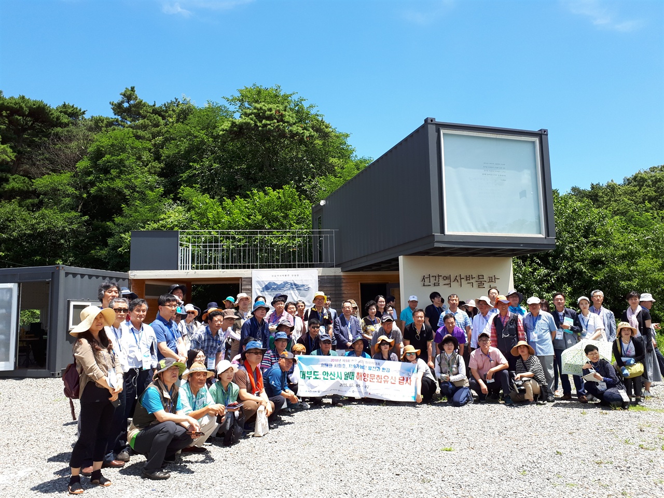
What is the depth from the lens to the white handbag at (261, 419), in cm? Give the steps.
Opposite edges: (263, 405), (260, 437)
True size parallel to the image plane ≈ 36.6 cm
Size in pixels = √((263 - 260)² + (437 - 405)²) = 32 px
Focal length ≈ 510 px
Distance from the camera = focal length · true size / size in pixels = 510 · 36.6 / 32 = 583.3 cm
